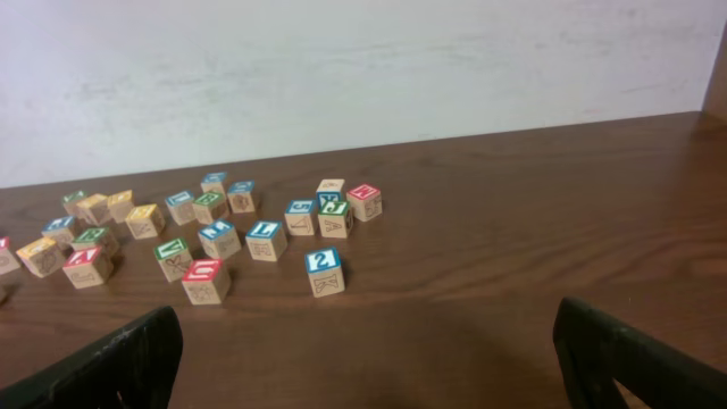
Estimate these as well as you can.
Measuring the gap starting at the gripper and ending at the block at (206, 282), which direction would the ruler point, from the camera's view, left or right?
left
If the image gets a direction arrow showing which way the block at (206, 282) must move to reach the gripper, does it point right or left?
right
